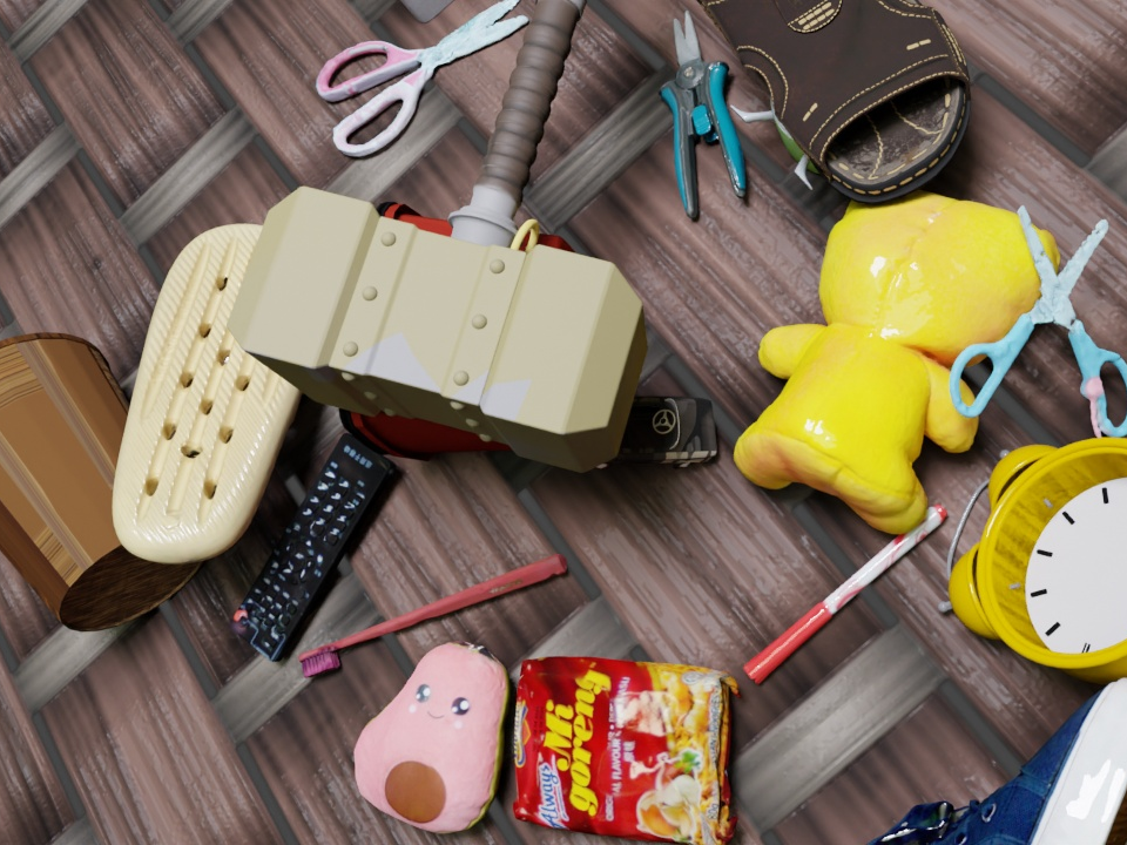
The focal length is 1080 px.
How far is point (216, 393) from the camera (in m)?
0.681
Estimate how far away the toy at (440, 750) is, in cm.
63.1
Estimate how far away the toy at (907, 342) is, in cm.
58.6
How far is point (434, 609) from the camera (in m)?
0.663
